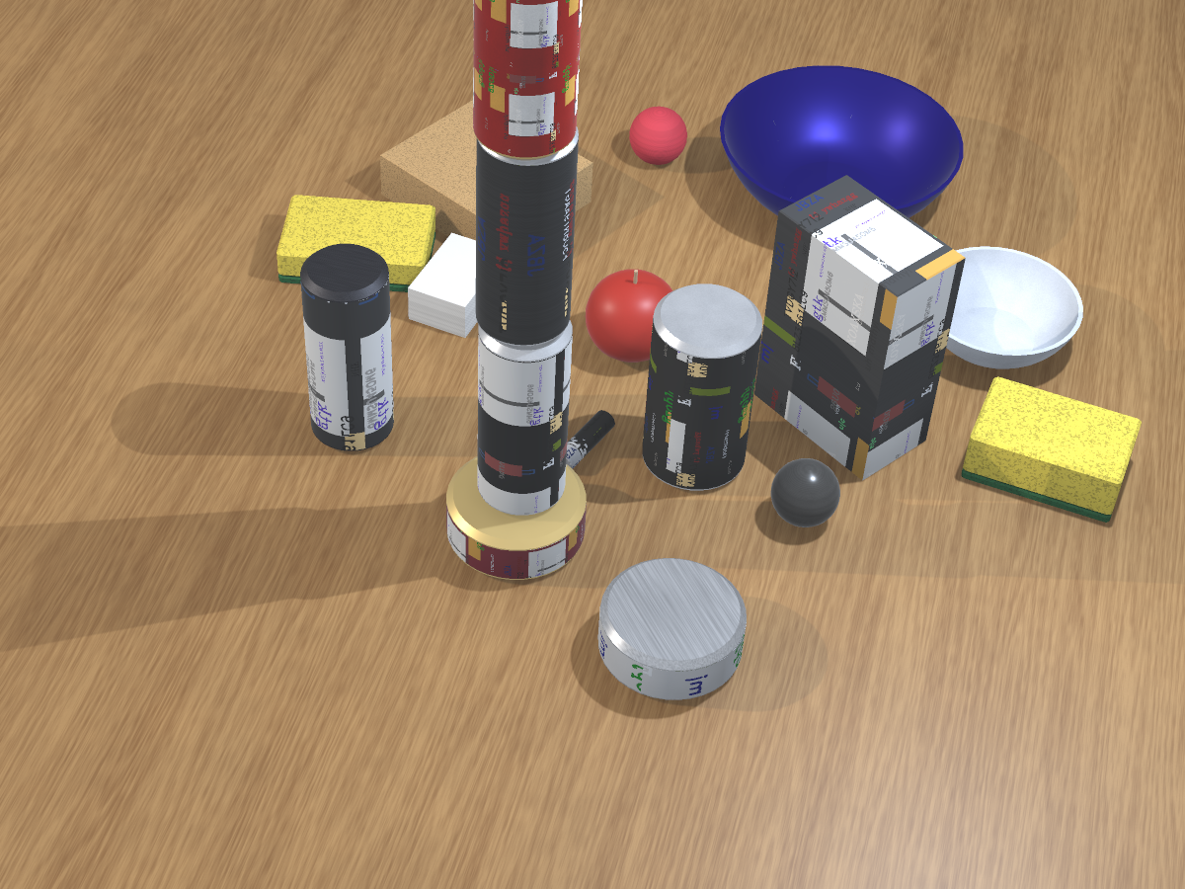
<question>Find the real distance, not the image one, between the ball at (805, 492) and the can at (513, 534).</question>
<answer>About 0.18m apart.</answer>
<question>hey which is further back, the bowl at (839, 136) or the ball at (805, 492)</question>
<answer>The bowl, it's more distant.</answer>
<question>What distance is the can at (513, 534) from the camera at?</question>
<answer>The can at (513, 534) sits about 1.26m away.</answer>
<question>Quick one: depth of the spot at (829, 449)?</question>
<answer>It's about 1.36m away.</answer>
